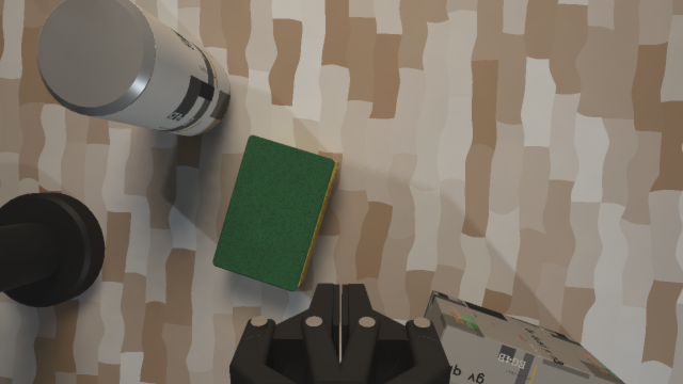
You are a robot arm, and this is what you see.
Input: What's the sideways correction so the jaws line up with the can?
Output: Lining my fingers up with the can takes a sideways move of 10.8 cm left.
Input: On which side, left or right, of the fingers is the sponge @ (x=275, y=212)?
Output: In the photo, the sponge @ (x=275, y=212) is found to the left of the gripper.
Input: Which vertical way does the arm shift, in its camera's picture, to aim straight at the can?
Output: To point straight at the can, the robot's hand shifts in its camera picture up.
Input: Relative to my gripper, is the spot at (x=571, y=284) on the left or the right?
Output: Relative to the end effector, the spot at (x=571, y=284) falls on the right.
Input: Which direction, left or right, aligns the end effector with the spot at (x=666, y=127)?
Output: Measured against the claw, the spot at (x=666, y=127) lies right.
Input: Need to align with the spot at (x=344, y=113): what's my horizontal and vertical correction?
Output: Aiming the tool tip at the spot at (x=344, y=113) without moving forward requires 0.2 cm right and 2.5 cm up.
